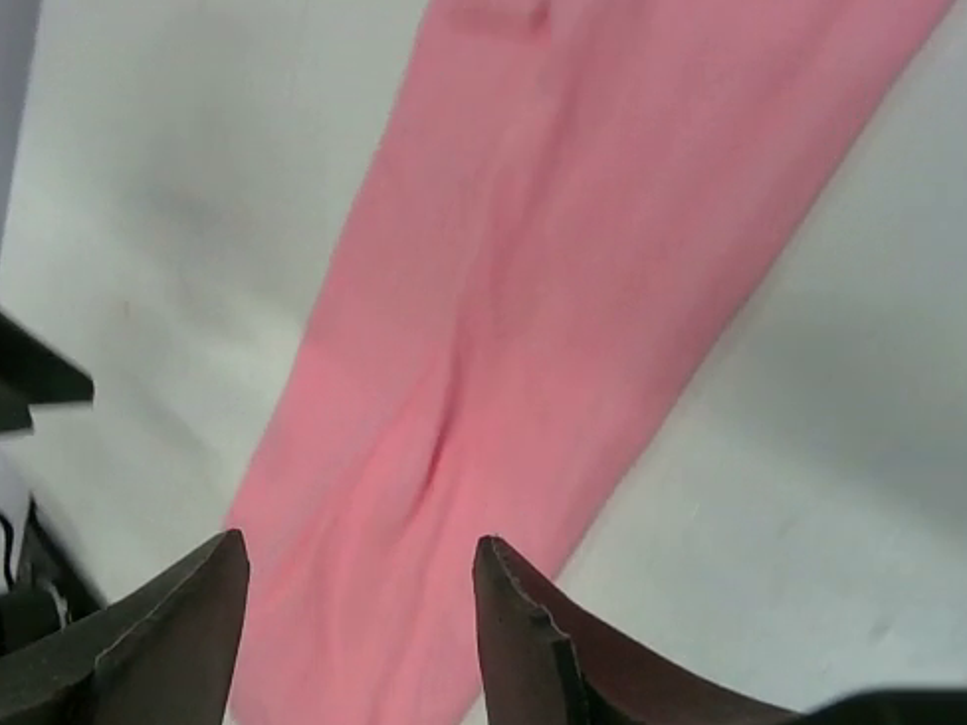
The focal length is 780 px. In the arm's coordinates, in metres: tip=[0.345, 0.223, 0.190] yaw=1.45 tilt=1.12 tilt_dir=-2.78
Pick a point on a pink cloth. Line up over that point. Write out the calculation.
Pink cloth: pixel (611, 145)
Going straight down, the gripper lands at: (710, 524)
Gap right in the picture ≈ -0.033 m
Gap up in the picture ≈ 0.144 m
Picture right, in the arm's axes = (cos(yaw), sin(yaw)) = (cos(1.45), sin(1.45)) = (0.121, 0.993)
Picture up, in the arm's axes = (-sin(yaw), cos(yaw)) = (-0.993, 0.121)
Move = gap right × picture right + gap up × picture up = -0.033 × (0.121, 0.993) + 0.144 × (-0.993, 0.121) = (-0.147, -0.015) m
Goal = tip + move = (0.345, 0.223) + (-0.147, -0.015) = (0.198, 0.208) m
Distance to move = √((-0.147)² + (-0.015)²) = 0.148 m
Lined up already (within 0.02 m)? 0.148 ≥ 0.02, so no
